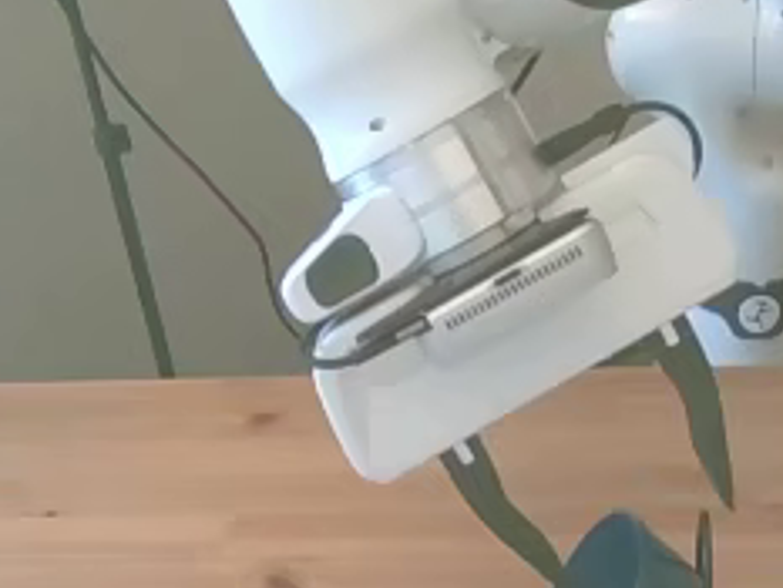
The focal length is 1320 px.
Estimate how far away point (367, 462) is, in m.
0.590
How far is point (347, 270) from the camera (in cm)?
55.4
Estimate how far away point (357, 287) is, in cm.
55.6
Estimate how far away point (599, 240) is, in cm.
58.4
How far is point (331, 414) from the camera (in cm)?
57.9
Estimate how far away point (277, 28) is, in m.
0.525
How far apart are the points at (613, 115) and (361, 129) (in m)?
0.115
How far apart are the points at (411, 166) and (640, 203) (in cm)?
10.5
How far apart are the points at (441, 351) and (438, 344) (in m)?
0.004
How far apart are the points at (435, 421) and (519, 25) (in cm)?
17.6
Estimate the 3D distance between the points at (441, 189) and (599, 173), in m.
0.076
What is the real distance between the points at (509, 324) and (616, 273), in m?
0.053
